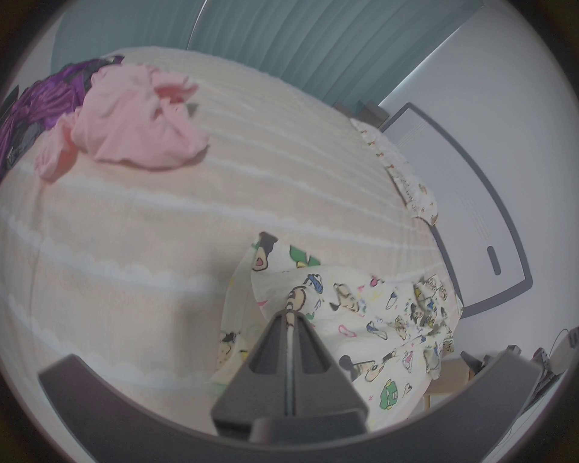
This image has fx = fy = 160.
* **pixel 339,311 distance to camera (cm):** 13.1
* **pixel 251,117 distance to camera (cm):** 28.5
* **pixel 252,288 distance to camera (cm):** 12.5
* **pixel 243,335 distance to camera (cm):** 10.6
